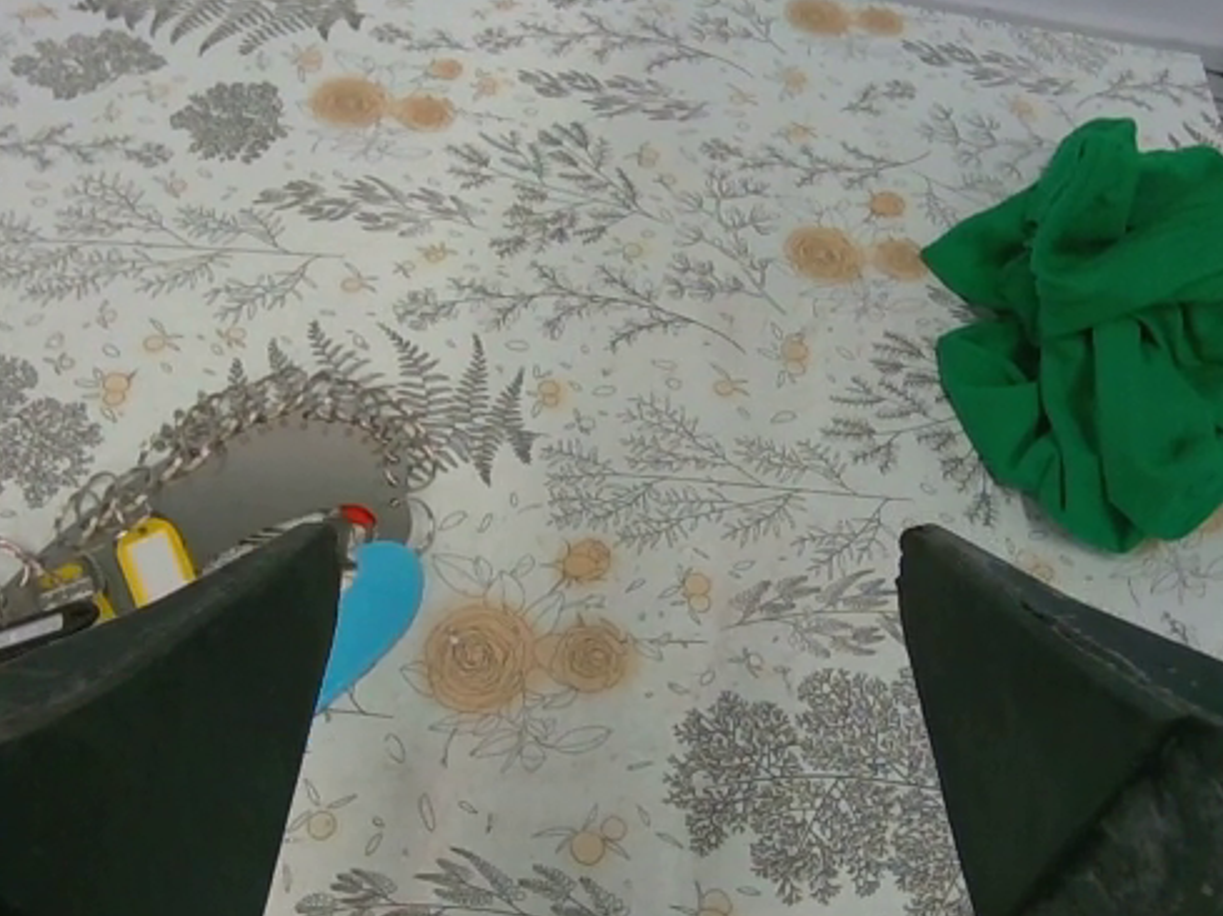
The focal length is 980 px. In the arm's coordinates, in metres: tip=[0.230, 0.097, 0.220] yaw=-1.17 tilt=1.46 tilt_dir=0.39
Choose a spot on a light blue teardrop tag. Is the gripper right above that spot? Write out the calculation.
Light blue teardrop tag: pixel (366, 614)
Where the gripper would land: (565, 836)
Gap right in the image ≈ -0.075 m
Gap up in the image ≈ 0.074 m
Image right, in the arm's axes = (cos(yaw), sin(yaw)) = (cos(-1.17), sin(-1.17)) = (0.390, -0.921)
Image up, in the arm's axes = (-sin(yaw), cos(yaw)) = (0.921, 0.390)
Move = gap right × image right + gap up × image up = -0.075 × (0.390, -0.921) + 0.074 × (0.921, 0.390) = (0.039, 0.098) m
Goal = tip + move = (0.230, 0.097) + (0.039, 0.098) = (0.269, 0.195) m
Distance to move = √(0.039² + 0.098²) = 0.105 m
Lined up (within 0.02 m)? 0.105 ≥ 0.02, so no
